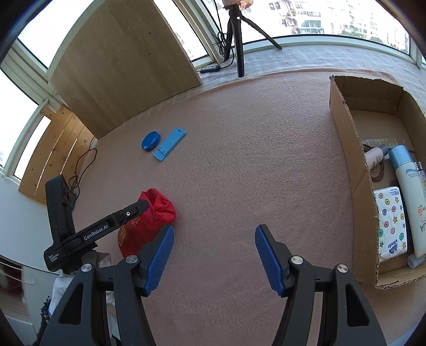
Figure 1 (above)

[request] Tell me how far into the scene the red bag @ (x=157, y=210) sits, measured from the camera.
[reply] The red bag @ (x=157, y=210) sits 221 mm from the camera.
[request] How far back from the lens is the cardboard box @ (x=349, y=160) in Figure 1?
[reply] Along the camera's viewing axis, the cardboard box @ (x=349, y=160) in Figure 1 is 147 mm out.
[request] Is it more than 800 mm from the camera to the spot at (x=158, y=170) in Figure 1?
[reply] No.
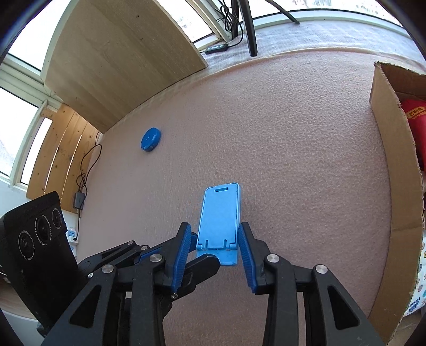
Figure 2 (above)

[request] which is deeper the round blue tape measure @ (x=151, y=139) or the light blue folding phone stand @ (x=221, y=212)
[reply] In this photo, of the round blue tape measure @ (x=151, y=139) and the light blue folding phone stand @ (x=221, y=212), the more distant one is the round blue tape measure.
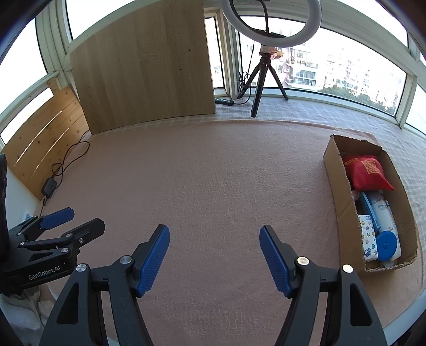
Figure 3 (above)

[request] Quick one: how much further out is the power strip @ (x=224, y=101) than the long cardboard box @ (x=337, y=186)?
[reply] With the long cardboard box @ (x=337, y=186) set to zero depth, the power strip @ (x=224, y=101) sits at 271 mm.
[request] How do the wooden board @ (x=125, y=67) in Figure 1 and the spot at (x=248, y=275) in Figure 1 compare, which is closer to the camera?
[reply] Of the wooden board @ (x=125, y=67) in Figure 1 and the spot at (x=248, y=275) in Figure 1, nearest the camera position is the spot at (x=248, y=275) in Figure 1.
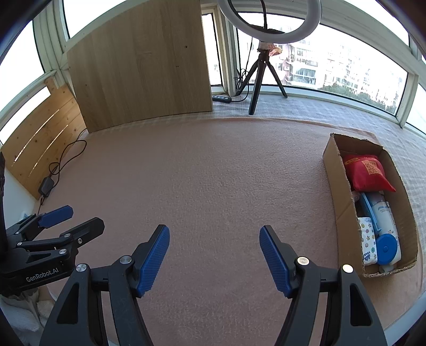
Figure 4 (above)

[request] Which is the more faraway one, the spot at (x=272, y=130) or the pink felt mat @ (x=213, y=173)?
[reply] When the spot at (x=272, y=130) and the pink felt mat @ (x=213, y=173) are compared by camera distance, the farther is the spot at (x=272, y=130).
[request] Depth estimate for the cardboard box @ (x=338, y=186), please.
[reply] The cardboard box @ (x=338, y=186) sits 211 mm from the camera.
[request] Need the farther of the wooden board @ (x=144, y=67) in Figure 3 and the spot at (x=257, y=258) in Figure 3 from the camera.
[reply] Depth comparison of the wooden board @ (x=144, y=67) in Figure 3 and the spot at (x=257, y=258) in Figure 3: the farther is the wooden board @ (x=144, y=67) in Figure 3.
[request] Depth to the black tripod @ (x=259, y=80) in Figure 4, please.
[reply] Looking through the camera, the black tripod @ (x=259, y=80) in Figure 4 is about 367 mm away.
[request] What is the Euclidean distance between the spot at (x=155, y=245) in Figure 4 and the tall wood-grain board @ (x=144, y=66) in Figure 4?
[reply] The Euclidean distance from the spot at (x=155, y=245) in Figure 4 to the tall wood-grain board @ (x=144, y=66) in Figure 4 measures 504 mm.
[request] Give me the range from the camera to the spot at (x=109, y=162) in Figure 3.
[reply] Measured from the camera, the spot at (x=109, y=162) in Figure 3 is 397 mm away.
